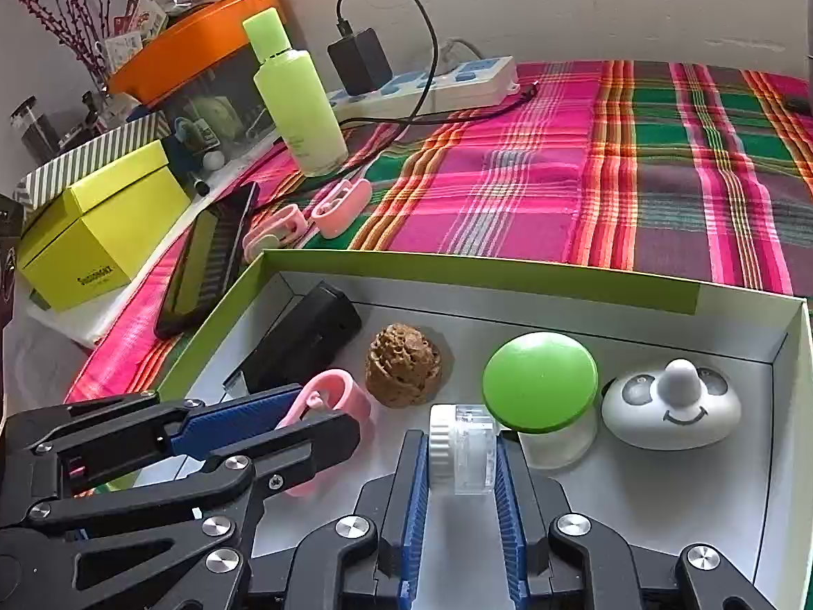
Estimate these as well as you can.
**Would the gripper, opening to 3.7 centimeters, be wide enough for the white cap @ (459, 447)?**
Yes.

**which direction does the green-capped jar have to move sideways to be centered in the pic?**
Left.

